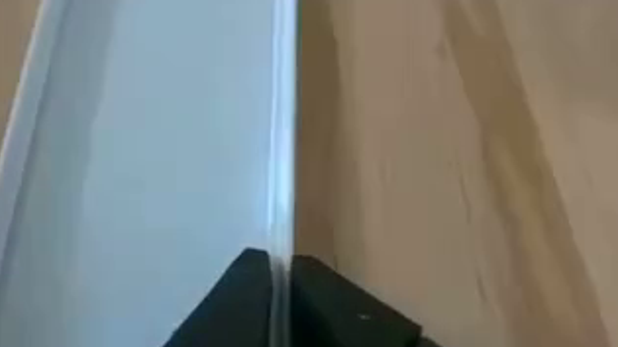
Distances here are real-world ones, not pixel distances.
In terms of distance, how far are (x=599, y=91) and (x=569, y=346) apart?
0.197ft

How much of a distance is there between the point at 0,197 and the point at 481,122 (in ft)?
0.309

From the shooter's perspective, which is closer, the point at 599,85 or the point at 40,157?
the point at 40,157

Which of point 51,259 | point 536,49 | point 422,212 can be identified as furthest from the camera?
point 536,49

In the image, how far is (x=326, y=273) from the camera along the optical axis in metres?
0.096

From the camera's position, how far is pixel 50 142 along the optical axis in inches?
4.38

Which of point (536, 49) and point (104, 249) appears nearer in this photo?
point (104, 249)

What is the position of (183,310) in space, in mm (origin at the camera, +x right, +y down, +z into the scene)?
(-21, 23, 104)

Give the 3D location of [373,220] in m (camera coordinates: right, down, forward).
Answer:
(0.011, 0.008, 0.118)

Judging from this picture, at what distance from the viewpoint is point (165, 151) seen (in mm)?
116

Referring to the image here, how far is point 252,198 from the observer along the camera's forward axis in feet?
0.381

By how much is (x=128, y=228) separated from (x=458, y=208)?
61mm

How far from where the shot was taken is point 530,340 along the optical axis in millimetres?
116

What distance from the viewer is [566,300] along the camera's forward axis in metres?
0.122

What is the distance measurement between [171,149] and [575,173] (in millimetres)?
81

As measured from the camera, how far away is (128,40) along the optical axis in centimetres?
12.6

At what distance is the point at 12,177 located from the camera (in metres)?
0.104

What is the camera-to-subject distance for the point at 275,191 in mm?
117

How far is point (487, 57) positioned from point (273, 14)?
0.156ft

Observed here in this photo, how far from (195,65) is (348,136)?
0.034 meters

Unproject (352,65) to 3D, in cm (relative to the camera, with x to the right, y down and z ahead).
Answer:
(0.8, -2.2, 13.4)

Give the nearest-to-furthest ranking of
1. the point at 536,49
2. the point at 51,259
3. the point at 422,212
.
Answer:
the point at 51,259, the point at 422,212, the point at 536,49
